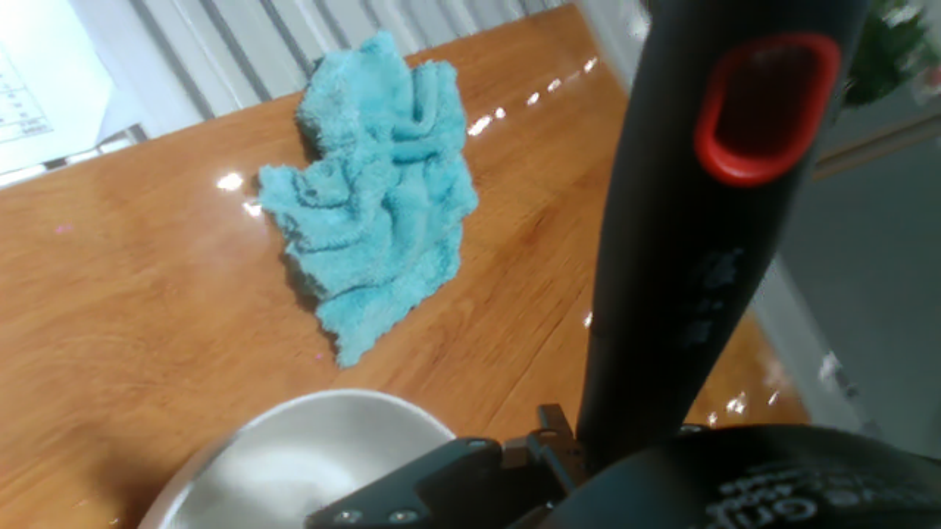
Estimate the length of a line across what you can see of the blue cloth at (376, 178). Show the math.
Real size ≈ 17.1 cm
Endpoints: (322, 62), (431, 293)
Apparent size = sqrt((431 - 322)^2 + (293 - 62)^2) = 255 px
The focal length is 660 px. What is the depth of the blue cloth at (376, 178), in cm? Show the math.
Depth = focal length * real size / apparent size = 660 * 17.1 / 255 = 44.3 cm
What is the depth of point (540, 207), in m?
0.593
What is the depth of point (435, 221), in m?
0.458
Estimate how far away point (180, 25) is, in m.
0.396
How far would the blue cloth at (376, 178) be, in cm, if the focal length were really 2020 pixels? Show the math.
Depth = focal length * real size / apparent size = 2020 * 17.1 / 255 = 135.5 cm
